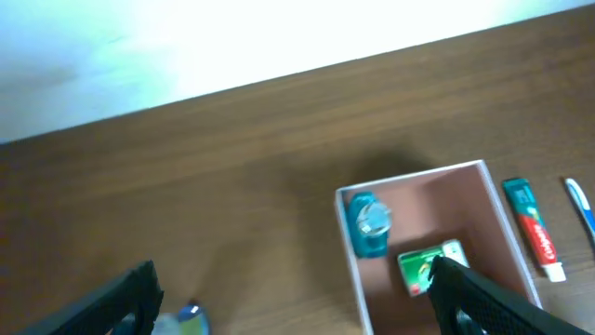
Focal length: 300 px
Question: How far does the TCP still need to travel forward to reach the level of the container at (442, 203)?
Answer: Roughly 325 mm

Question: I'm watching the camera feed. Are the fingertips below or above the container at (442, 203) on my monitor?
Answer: Below

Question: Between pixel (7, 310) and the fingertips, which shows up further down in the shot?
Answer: Pixel (7, 310)

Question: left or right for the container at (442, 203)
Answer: Right

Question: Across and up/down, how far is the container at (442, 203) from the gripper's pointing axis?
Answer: Right: 224 mm, down: 182 mm

